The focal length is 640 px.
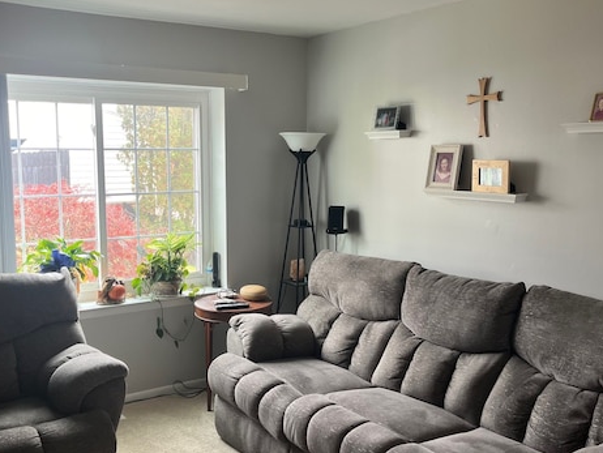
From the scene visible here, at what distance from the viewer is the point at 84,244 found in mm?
4160

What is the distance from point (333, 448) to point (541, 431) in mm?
853

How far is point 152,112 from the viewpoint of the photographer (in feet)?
14.2

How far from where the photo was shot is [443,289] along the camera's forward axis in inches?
130

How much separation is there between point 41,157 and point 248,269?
1.59m

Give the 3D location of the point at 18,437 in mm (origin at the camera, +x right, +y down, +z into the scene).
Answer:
(-1161, 869, 2591)

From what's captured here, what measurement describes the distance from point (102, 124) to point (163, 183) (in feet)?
1.90

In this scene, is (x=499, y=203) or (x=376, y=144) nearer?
(x=499, y=203)

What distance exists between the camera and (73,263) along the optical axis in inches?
149

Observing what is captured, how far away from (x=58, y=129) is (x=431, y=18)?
237cm

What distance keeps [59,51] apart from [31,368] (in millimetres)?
1828

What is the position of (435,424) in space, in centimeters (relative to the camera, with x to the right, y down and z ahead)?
(59, 87, 284)

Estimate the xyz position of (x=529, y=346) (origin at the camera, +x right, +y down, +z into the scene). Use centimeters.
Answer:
(101, 53, 290)

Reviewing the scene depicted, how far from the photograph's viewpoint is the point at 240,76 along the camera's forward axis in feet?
13.9

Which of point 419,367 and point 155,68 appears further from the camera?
point 155,68

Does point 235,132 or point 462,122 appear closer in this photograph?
point 462,122

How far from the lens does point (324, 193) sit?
4.64m

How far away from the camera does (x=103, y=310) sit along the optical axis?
398cm

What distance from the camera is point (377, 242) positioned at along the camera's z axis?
422cm

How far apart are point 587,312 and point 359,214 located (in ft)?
6.04

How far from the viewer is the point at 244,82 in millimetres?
4253
